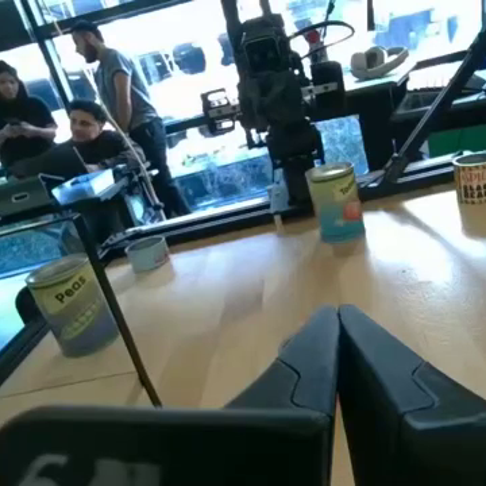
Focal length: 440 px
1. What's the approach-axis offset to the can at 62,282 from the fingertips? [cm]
roughly 32.0 centimetres
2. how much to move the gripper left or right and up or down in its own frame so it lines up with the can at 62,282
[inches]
10.0 inches left and 5.3 inches down
